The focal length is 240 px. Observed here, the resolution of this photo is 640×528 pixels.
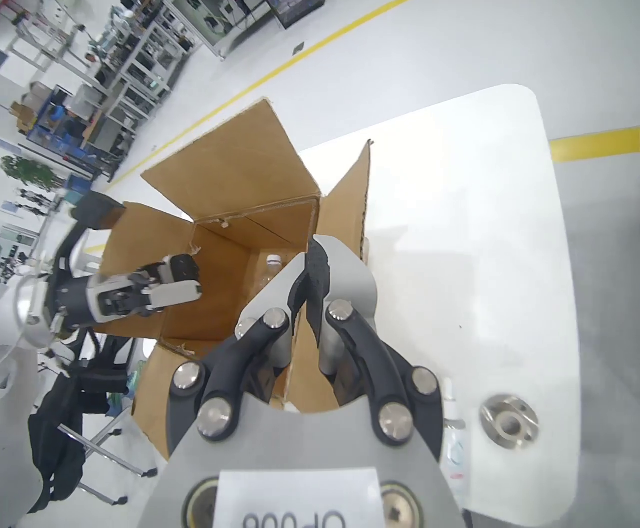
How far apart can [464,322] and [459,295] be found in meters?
0.04

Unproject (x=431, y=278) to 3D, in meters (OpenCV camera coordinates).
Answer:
(0.178, 0.031, 0.342)

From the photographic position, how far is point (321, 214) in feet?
0.91

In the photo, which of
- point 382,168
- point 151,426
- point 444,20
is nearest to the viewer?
point 151,426

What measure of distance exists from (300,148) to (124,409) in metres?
2.25

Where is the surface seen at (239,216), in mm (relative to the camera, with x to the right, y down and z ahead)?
(-114, -67, 393)

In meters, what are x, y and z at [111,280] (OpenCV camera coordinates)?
(-0.216, 0.025, 0.258)

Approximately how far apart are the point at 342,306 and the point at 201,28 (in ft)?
13.72

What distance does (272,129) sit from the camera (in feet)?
0.77

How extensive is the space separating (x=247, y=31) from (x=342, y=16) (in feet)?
5.80

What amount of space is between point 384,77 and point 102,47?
481.1cm

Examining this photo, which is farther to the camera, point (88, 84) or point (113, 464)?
point (88, 84)

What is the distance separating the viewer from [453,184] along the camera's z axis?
0.36 meters

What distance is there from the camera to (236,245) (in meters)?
0.55

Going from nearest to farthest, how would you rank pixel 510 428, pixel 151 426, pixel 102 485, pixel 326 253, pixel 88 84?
pixel 326 253 → pixel 510 428 → pixel 151 426 → pixel 102 485 → pixel 88 84

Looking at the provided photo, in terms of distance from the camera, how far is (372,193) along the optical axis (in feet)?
1.45

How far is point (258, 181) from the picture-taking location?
0.30 metres

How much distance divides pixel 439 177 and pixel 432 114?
136 mm

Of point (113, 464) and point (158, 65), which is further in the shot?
point (158, 65)

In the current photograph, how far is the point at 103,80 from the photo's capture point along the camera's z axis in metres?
3.74

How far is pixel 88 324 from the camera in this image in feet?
0.83

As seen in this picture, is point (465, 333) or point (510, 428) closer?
point (510, 428)

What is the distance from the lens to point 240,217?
15.56 inches
